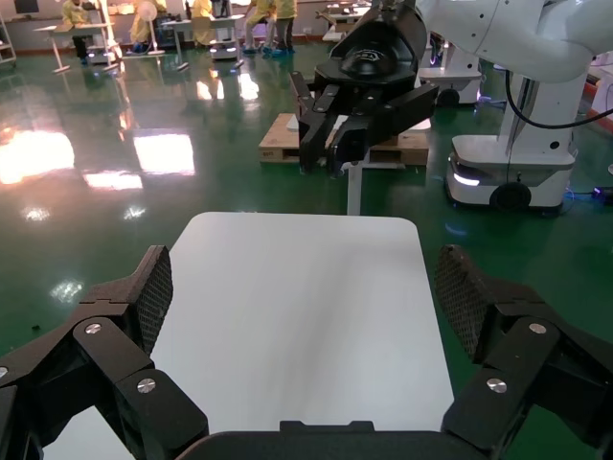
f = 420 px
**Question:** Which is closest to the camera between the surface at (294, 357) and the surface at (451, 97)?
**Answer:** surface at (294, 357)

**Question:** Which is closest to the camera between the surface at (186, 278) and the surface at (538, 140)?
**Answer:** surface at (186, 278)

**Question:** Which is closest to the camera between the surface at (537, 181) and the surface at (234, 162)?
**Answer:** surface at (537, 181)

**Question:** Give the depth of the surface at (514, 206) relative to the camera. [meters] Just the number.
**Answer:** 2.24

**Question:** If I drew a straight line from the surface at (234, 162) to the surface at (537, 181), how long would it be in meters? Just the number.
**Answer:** 1.86

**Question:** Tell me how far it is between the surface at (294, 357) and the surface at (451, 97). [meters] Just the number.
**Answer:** 3.60

